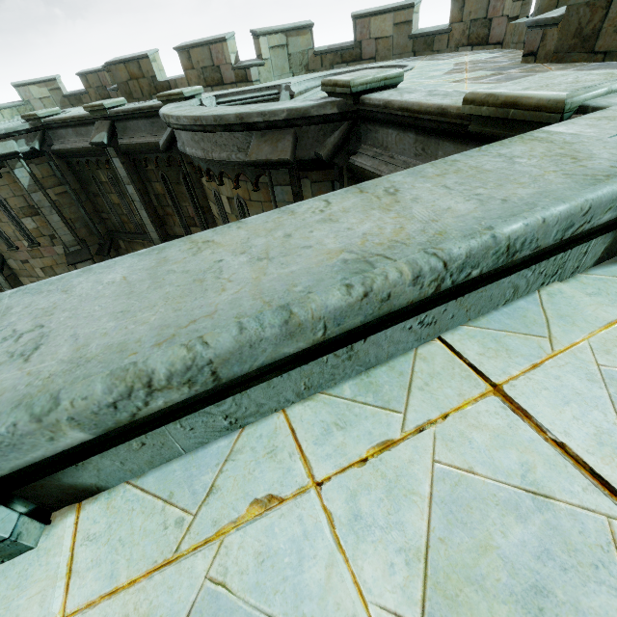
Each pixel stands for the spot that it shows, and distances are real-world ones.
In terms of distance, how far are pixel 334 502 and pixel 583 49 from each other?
7594 mm

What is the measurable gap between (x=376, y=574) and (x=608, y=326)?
146 centimetres

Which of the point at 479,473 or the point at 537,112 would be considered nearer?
the point at 479,473

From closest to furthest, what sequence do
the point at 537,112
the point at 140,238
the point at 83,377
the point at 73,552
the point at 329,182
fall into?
the point at 83,377 → the point at 73,552 → the point at 537,112 → the point at 329,182 → the point at 140,238

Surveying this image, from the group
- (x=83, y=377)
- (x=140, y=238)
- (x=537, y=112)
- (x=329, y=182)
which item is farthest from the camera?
(x=140, y=238)

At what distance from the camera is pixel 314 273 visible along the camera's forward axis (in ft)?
3.50

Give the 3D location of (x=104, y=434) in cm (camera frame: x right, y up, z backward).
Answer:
(-64, -40, -97)

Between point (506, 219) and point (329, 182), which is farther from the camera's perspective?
point (329, 182)

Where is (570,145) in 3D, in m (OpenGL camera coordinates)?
(1.41, 0.88, -1.66)

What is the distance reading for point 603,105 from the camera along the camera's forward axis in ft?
7.20

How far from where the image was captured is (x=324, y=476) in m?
1.10

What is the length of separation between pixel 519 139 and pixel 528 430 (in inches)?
66.4

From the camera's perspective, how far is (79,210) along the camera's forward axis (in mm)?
13312

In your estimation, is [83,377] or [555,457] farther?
[555,457]

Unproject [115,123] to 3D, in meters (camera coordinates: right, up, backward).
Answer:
(-6.37, 6.09, -10.17)

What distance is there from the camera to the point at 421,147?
13.1 feet

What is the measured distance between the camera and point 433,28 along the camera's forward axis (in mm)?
10492

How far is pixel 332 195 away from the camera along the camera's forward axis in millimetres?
1587

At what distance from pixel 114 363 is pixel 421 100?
4221 millimetres

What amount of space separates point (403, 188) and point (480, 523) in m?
1.38

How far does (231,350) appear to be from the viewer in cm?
90

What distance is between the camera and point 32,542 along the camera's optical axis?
3.41 feet

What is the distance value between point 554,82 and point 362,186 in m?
2.50
